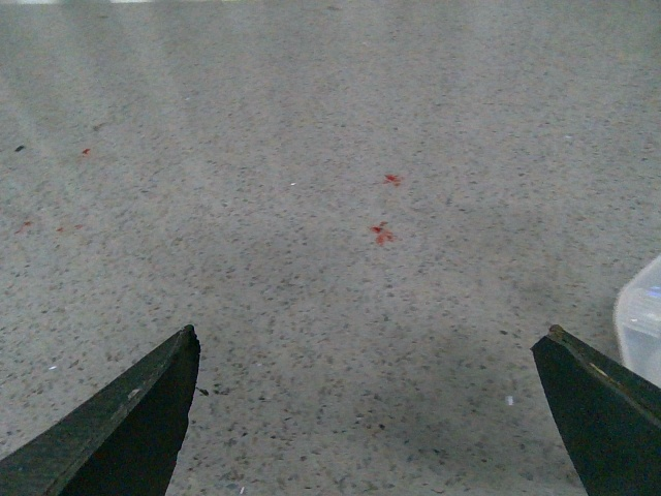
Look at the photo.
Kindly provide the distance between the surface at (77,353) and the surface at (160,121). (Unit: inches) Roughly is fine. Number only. 8
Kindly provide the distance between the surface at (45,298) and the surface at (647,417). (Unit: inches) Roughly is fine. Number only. 11
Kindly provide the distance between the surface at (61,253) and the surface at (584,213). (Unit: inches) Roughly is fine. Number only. 13
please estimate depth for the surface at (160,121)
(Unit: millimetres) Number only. 348
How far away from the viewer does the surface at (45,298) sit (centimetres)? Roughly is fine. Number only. 24
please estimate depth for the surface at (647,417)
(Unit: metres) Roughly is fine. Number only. 0.07
